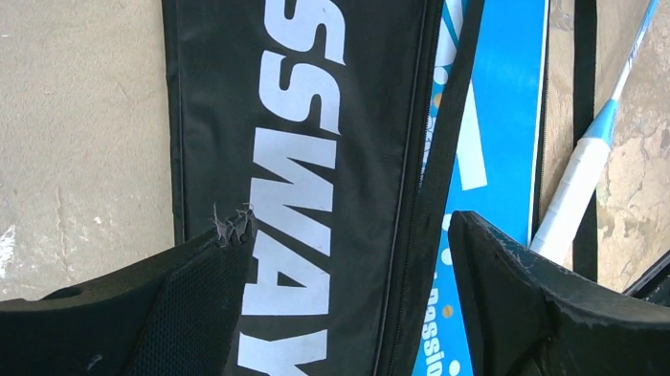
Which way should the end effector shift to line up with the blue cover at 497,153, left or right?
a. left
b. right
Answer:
b
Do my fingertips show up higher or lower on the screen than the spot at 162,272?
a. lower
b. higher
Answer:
b
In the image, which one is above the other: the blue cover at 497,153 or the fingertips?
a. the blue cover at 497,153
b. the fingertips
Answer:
a
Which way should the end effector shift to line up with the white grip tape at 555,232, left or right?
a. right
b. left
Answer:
a
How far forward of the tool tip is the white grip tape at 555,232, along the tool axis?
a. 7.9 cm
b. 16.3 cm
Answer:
a
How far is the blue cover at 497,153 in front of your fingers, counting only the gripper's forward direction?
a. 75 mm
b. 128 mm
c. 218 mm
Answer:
b
